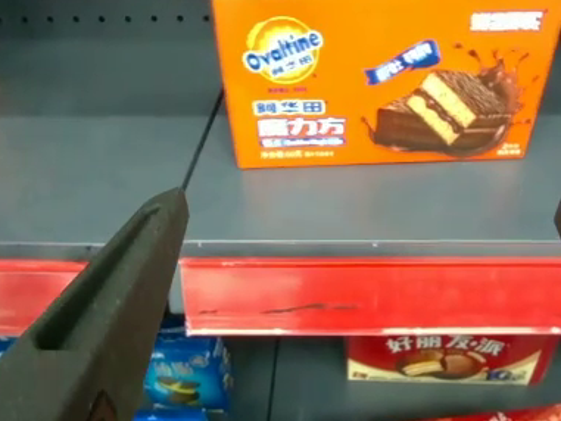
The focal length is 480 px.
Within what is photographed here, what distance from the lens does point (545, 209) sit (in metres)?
0.269

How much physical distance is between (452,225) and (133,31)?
39.0 cm

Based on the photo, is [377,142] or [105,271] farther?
[377,142]

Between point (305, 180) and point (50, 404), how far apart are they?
24.8 cm

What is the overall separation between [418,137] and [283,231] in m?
0.125

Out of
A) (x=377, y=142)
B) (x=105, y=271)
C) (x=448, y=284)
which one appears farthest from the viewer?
(x=377, y=142)

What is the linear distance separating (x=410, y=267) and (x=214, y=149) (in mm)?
165

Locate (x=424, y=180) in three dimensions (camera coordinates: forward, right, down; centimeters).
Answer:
(30.3, 9.3, -2.0)

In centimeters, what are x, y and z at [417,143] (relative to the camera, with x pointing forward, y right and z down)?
(32.9, 9.6, -4.7)

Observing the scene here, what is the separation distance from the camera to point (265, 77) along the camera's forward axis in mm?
309

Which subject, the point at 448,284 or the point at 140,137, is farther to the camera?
the point at 140,137

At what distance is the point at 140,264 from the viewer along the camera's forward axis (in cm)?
9.8

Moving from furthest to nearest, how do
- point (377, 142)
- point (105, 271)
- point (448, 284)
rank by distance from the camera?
point (377, 142) > point (448, 284) > point (105, 271)

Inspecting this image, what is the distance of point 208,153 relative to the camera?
1.117 feet

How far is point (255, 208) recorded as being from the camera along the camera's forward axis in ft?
0.954

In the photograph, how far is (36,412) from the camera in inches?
2.67

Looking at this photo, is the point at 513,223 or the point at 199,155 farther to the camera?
the point at 199,155

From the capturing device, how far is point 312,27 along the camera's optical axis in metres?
0.292

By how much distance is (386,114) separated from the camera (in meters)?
0.319

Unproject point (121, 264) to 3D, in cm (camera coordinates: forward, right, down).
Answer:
(9.8, -3.0, 1.1)

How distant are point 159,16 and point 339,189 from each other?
30.6 cm

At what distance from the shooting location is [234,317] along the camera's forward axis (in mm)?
269

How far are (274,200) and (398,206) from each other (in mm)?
75
